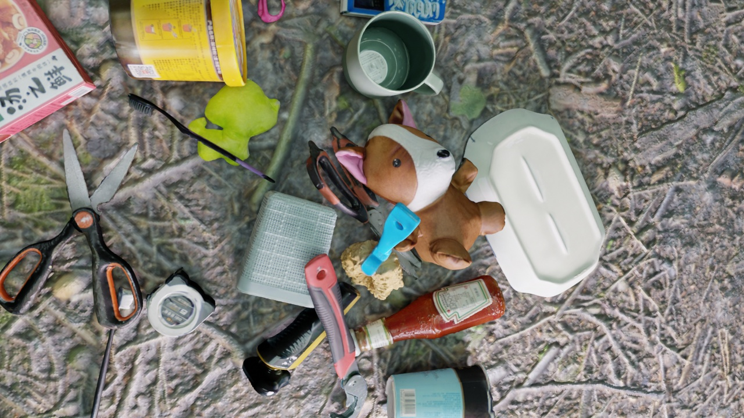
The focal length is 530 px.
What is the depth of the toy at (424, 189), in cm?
62.2
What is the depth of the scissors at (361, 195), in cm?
64.6
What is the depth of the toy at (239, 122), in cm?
60.3
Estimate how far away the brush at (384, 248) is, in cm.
56.2
